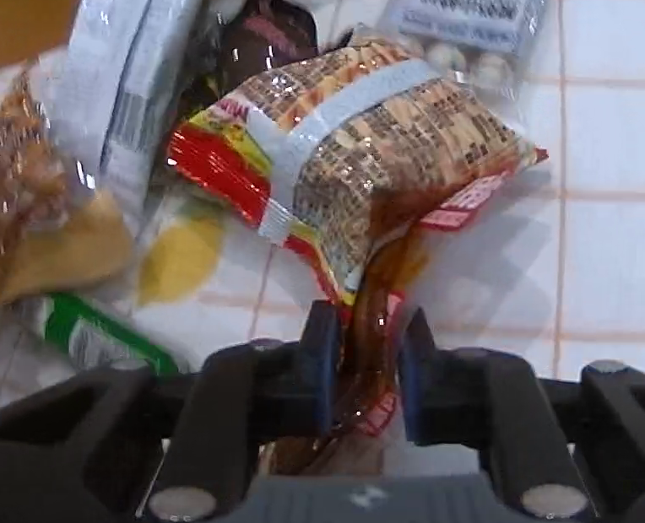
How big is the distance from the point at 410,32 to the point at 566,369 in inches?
5.22

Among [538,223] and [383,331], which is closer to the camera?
[383,331]

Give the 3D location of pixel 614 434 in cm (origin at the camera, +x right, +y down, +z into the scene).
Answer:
(3.7, 2.3, 7.3)

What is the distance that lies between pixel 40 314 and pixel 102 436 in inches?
5.83

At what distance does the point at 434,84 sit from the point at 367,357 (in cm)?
7.3

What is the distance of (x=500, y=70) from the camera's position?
0.212m

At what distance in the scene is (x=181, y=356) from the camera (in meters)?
0.210

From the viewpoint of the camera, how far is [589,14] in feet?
0.747

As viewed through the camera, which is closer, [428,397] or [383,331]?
[428,397]

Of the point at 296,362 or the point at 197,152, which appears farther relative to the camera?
the point at 197,152

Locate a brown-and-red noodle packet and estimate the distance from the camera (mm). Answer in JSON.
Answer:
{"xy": [381, 143], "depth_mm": 148}

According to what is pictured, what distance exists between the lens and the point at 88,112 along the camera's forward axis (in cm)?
22.7

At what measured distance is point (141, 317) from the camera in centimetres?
21.9

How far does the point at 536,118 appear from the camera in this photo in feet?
0.705

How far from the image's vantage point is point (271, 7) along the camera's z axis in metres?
0.225

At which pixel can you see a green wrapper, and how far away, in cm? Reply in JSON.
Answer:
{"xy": [102, 337], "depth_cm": 19.2}

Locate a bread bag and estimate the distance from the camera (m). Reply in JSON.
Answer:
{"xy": [18, 160], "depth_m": 0.220}

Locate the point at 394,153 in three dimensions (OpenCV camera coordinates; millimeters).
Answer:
(17, -25, 147)

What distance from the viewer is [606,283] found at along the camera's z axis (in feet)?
0.607

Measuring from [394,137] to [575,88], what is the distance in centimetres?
10.7
